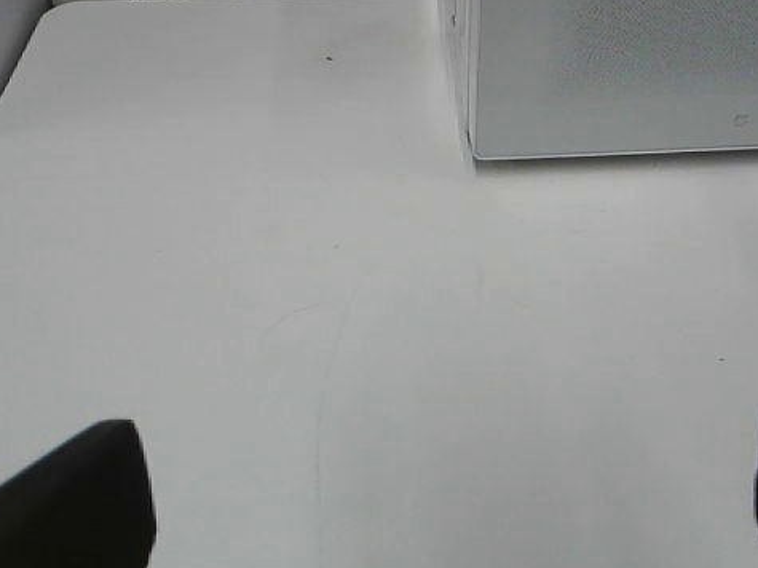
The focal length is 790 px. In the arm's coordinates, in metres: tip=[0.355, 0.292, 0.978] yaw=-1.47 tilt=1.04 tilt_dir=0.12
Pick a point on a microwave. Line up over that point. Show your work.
Microwave: at (596, 48)
Going straight down, the gripper lands: below the image
Error right in the image ≈ 0.085 m
Error up in the image ≈ 0.360 m
Image right, in the arm's axes = (cos(yaw), sin(yaw)) = (cos(-1.47), sin(-1.47)) = (0.101, -0.995)
Image up, in the arm's axes = (-sin(yaw), cos(yaw)) = (0.995, 0.101)
Move = error right × image right + error up × image up = 0.085 × (0.101, -0.995) + 0.360 × (0.995, 0.101) = (0.367, -0.048) m
Goal = tip + move = (0.355, 0.292) + (0.367, -0.048) = (0.722, 0.244) m
Distance to move = √(0.367² + (-0.048)²) = 0.370 m
Lined up before moving (within 0.02 m)? 0.370 ≥ 0.02, so no
